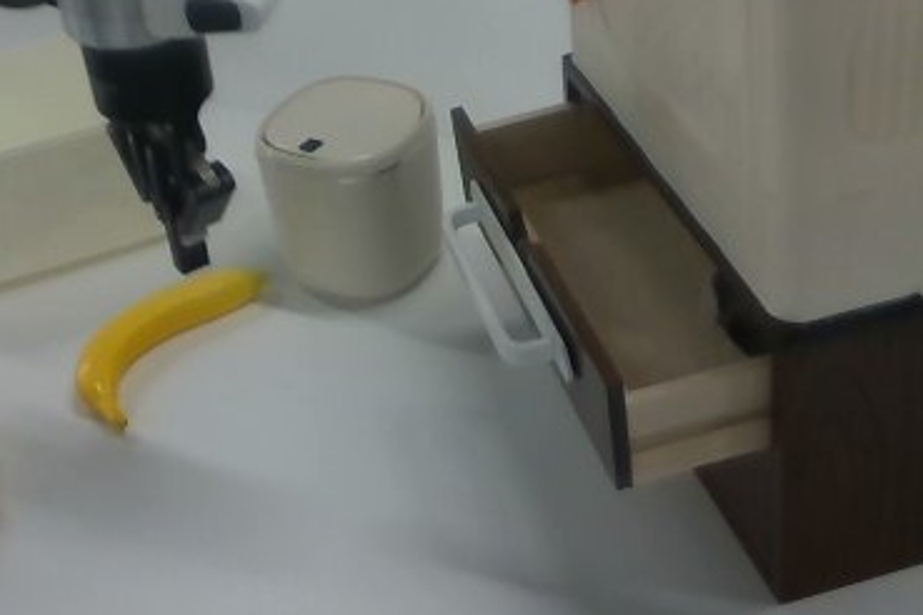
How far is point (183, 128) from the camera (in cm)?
91.2
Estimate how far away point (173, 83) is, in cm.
89.6
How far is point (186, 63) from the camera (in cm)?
89.7
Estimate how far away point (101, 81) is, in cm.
89.7
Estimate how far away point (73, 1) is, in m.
0.862
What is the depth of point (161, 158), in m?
0.933
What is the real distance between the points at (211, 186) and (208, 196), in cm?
0.6
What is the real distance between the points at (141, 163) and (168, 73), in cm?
8.6
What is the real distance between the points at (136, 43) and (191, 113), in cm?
5.6
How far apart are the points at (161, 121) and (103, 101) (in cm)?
3.7
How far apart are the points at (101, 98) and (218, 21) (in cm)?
9.6
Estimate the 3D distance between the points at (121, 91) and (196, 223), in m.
0.101
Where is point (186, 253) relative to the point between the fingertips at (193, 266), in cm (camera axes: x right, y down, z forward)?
-0.3, -0.9, -1.9
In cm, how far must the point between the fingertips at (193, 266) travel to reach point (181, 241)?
2.9
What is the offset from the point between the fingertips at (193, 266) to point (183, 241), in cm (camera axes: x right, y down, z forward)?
-0.3, -1.7, -2.5
